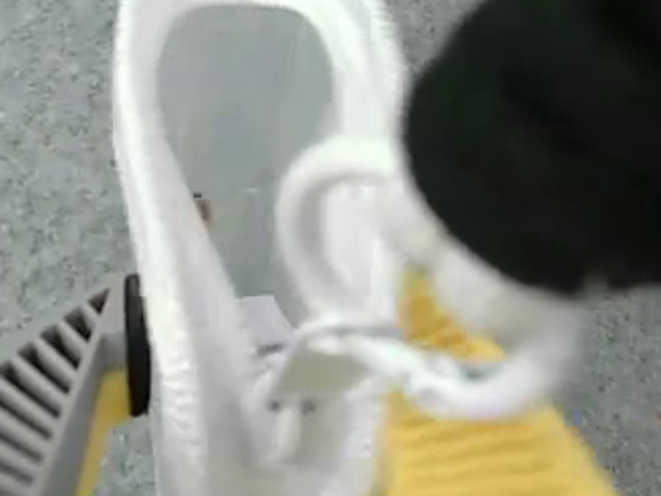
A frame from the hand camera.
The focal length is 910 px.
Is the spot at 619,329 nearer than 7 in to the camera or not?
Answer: No.
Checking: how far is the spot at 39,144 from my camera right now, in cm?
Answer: Approx. 38 cm.
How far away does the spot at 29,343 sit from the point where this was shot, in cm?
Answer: Approx. 11 cm.
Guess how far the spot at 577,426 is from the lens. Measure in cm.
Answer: Approx. 35 cm.
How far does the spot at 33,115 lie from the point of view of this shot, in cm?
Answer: Approx. 38 cm.
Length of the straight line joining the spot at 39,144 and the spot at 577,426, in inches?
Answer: Approx. 9 in.
